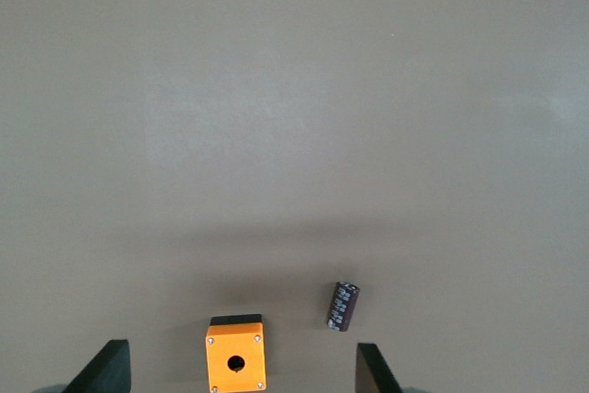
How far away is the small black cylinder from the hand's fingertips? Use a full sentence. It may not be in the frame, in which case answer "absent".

The Euclidean distance from the gripper fingertips to the small black cylinder is 15 inches.

